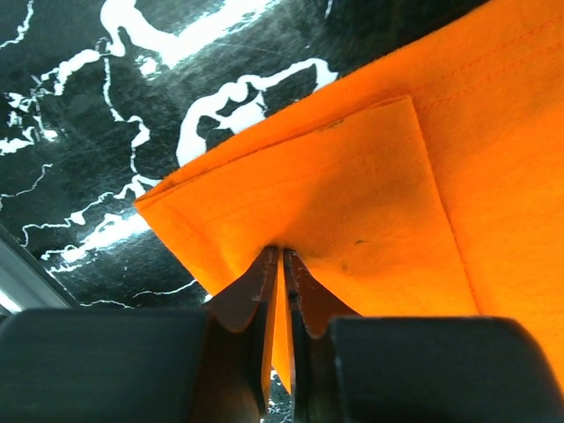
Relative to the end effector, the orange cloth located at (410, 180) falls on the right.
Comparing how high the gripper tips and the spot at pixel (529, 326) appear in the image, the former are higher.
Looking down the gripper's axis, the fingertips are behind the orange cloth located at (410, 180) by 7 millimetres.
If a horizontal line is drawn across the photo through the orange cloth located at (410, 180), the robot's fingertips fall below it.
